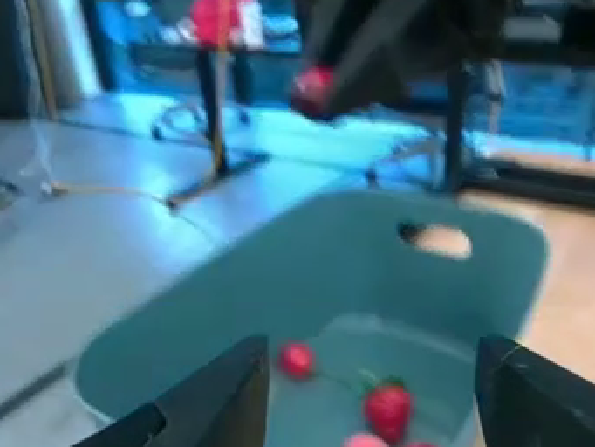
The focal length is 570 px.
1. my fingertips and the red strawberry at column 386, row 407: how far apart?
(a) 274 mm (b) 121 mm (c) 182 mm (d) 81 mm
a
